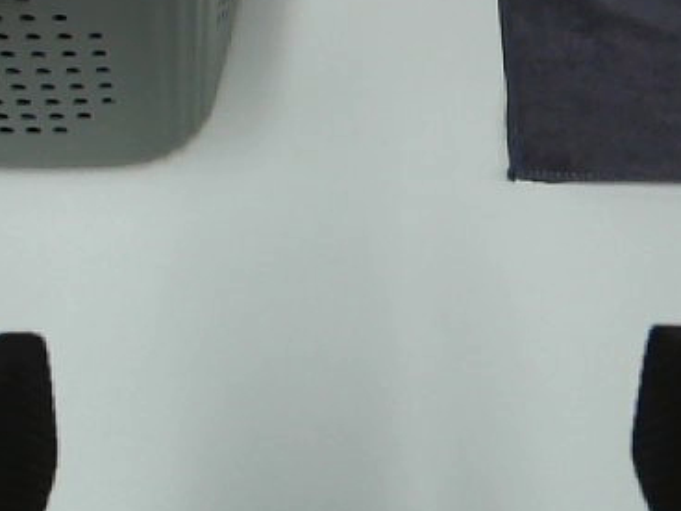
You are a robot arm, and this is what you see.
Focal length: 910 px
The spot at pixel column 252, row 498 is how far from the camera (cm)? 34.8
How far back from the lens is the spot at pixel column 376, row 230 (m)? 0.402
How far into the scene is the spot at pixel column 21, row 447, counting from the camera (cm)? 11.1
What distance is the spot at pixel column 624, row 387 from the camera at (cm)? 38.4
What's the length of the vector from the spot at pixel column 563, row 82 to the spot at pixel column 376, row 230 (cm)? 13.0
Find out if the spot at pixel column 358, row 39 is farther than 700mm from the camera no
